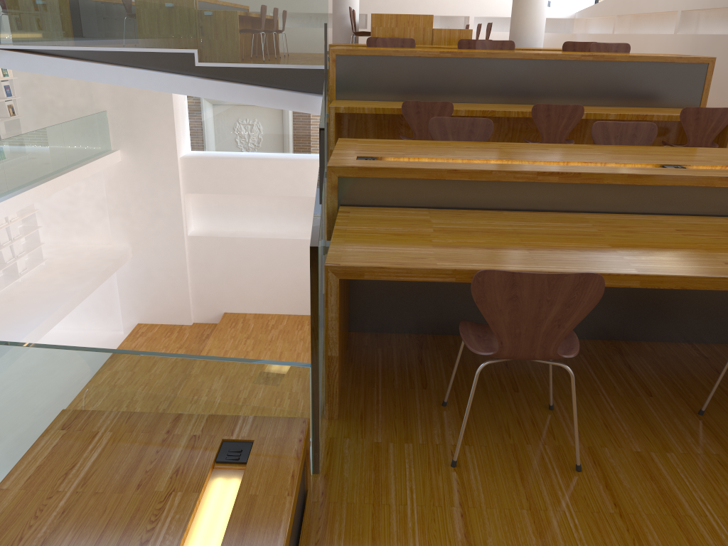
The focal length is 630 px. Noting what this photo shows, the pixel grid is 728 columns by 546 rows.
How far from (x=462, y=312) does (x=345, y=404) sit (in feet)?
2.66

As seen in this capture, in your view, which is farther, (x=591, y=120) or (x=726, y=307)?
(x=591, y=120)

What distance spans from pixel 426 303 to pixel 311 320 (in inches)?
46.8

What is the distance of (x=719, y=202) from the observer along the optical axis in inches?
109

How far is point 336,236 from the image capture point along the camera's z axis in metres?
2.39

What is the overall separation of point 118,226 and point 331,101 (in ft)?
30.0

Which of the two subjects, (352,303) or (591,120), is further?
(591,120)

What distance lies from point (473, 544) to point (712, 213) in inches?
74.8

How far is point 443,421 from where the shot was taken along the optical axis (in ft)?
7.59

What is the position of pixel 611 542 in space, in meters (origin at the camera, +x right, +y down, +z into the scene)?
(0.70, 0.76, 1.77)

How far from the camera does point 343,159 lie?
2.88m

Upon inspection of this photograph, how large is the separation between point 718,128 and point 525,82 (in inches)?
59.7

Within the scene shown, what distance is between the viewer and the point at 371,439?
86.6 inches

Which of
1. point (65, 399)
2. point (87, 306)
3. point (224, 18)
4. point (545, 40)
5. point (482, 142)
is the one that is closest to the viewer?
point (65, 399)

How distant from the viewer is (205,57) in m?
7.74

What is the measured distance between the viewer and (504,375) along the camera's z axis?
8.65 feet

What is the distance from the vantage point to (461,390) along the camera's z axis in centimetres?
252

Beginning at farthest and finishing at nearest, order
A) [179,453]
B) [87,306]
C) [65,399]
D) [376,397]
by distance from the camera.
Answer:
[87,306]
[376,397]
[65,399]
[179,453]

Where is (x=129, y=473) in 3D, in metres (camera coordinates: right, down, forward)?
(-0.62, 0.53, 1.66)

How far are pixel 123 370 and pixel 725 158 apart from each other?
2.90 metres

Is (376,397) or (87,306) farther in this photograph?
(87,306)

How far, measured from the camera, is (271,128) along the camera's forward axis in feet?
41.6

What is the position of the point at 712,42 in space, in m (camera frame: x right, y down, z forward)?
(3.70, -2.45, 6.69)
